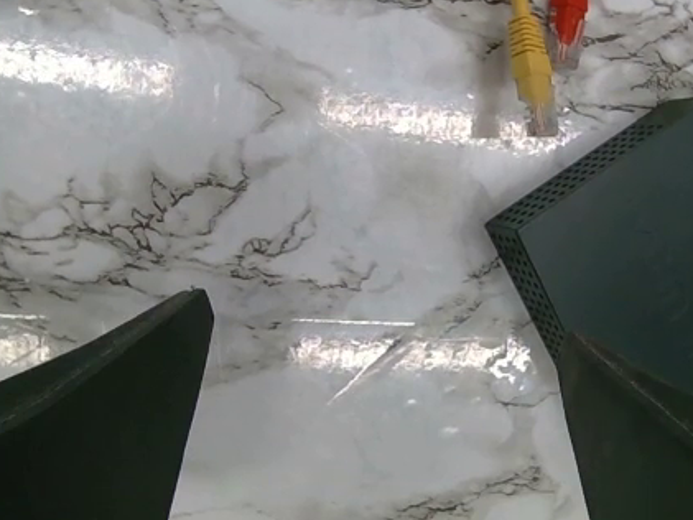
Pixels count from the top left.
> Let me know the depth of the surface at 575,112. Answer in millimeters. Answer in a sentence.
The surface at 575,112 lies at roughly 251 mm from the camera.
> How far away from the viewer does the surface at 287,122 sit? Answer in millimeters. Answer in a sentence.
The surface at 287,122 is at a depth of 223 mm.
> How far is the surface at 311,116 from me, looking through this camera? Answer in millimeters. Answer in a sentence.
Along the camera's viewing axis, the surface at 311,116 is 225 mm out.
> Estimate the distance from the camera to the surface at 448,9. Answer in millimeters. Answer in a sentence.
The distance from the camera to the surface at 448,9 comes out to 231 mm.
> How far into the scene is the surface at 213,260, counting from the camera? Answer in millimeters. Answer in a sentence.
Along the camera's viewing axis, the surface at 213,260 is 224 mm out.
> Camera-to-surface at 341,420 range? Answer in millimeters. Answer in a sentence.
The estimated depth of the surface at 341,420 from the camera is 247 mm.
